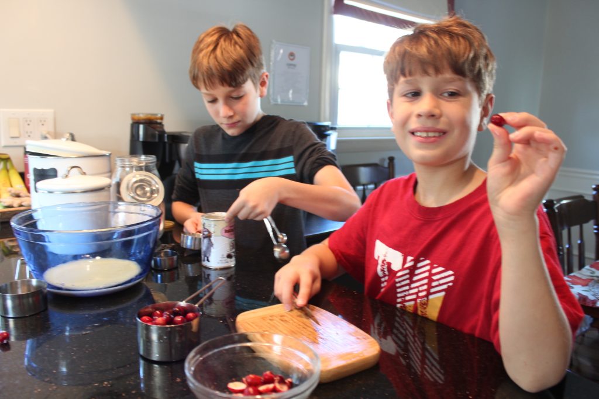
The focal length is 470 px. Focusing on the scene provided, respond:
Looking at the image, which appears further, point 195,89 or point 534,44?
point 534,44

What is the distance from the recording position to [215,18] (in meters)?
2.07

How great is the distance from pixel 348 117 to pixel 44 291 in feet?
7.24

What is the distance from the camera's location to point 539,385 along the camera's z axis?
0.55m

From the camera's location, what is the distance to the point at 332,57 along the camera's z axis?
8.38ft

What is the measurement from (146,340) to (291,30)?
2.01 meters

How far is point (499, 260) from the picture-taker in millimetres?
754

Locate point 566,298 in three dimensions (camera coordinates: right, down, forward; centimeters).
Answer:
(37, 14, 65)

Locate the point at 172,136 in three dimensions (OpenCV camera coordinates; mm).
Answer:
(-451, -223, 1675)

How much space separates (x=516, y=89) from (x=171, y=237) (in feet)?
10.2

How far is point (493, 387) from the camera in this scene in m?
0.56

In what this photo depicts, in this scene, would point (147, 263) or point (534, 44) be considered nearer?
point (147, 263)

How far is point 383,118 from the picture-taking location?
2969 millimetres

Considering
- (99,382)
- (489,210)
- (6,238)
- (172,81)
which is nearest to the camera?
(99,382)

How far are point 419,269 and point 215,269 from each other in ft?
1.35

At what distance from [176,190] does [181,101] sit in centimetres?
64

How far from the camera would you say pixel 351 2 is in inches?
98.7

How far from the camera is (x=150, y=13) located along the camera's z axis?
1882 mm

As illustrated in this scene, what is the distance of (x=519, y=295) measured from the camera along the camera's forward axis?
60 cm

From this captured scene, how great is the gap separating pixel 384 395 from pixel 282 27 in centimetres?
206

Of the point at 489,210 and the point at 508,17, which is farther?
the point at 508,17

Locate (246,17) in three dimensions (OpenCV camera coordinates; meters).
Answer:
(-0.24, -0.83, 2.15)

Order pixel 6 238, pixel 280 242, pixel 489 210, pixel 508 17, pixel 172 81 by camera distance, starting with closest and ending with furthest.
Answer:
pixel 489 210 → pixel 280 242 → pixel 6 238 → pixel 172 81 → pixel 508 17
